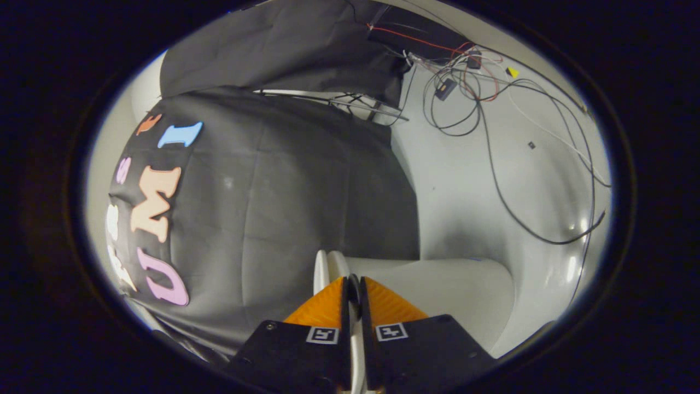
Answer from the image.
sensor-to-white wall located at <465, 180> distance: 40 centimeters
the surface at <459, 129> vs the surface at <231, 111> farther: the surface at <231, 111>
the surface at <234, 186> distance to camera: 58 centimeters
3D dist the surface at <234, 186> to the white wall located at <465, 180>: 79 centimeters
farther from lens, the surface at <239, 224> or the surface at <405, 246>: the surface at <405, 246>
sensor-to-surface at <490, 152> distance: 30 centimeters
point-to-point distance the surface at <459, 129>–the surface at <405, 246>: 53 centimeters
